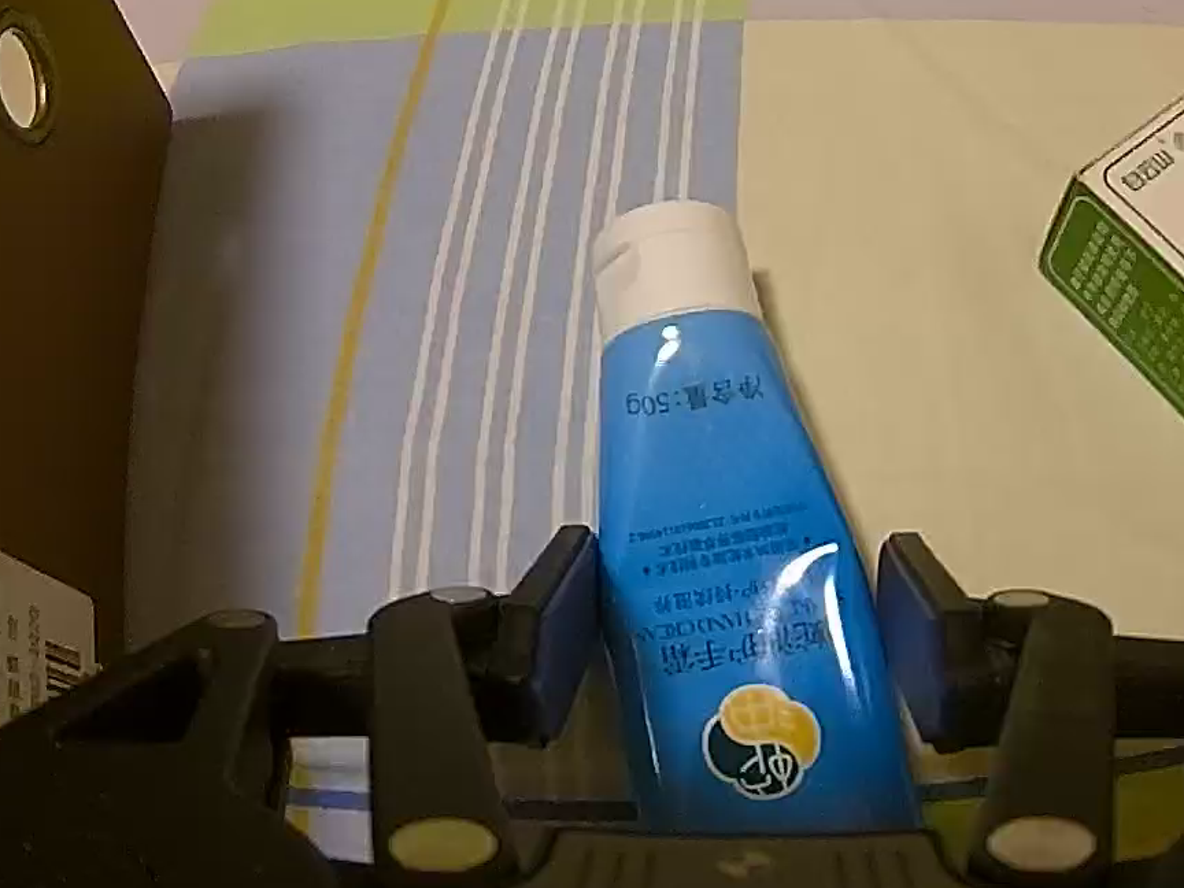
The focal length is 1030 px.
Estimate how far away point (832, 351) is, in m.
0.195
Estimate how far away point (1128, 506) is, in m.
0.179
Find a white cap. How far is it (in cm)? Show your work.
Position in the image: (666, 255)
Opposite edges: (593, 278), (746, 253)
Apparent size = √((746 − 593)² + (278 − 253)²) = 155 px
True size ≈ 2.6 cm
Distance from the camera = focal length × true size / apparent size = 1030 × 2.6 / 155 = 17.3 cm
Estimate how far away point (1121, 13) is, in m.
0.248
